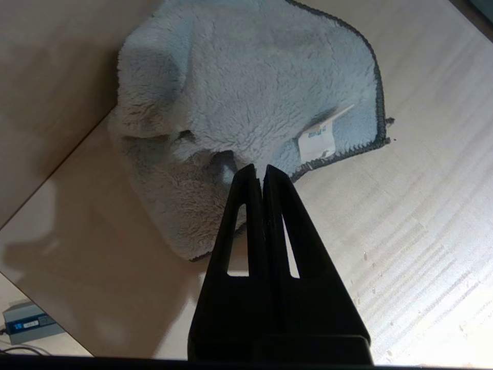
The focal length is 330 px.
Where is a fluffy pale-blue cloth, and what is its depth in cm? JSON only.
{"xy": [240, 102], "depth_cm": 14.0}
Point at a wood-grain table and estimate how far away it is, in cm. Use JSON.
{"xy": [439, 216], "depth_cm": 20.7}
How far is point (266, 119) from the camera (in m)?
0.143
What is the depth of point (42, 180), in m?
0.194
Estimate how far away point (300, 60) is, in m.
0.143
